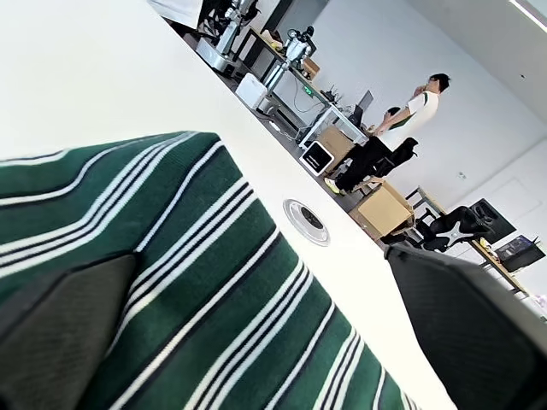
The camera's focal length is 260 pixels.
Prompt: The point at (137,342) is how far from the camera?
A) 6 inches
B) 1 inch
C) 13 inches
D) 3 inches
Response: D) 3 inches

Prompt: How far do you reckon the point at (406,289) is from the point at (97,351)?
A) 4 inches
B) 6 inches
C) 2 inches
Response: A) 4 inches

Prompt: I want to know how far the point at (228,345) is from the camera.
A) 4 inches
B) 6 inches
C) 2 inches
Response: A) 4 inches

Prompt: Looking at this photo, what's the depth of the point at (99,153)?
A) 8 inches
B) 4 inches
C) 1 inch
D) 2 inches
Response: B) 4 inches

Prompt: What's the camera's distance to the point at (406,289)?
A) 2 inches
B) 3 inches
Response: B) 3 inches

